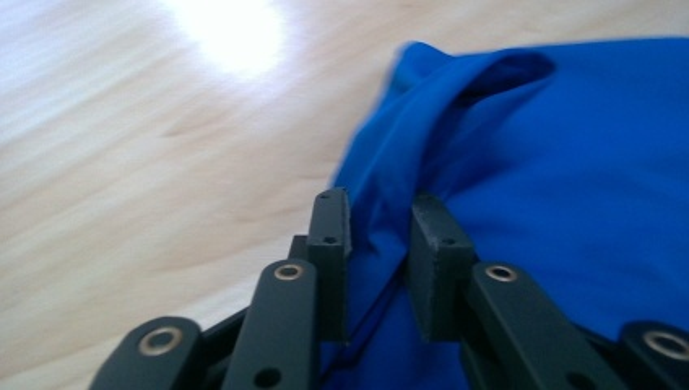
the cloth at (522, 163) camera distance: 108 mm
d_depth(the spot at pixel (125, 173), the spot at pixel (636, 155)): 42 mm
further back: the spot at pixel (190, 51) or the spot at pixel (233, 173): The spot at pixel (190, 51)
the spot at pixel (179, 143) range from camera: 147 mm
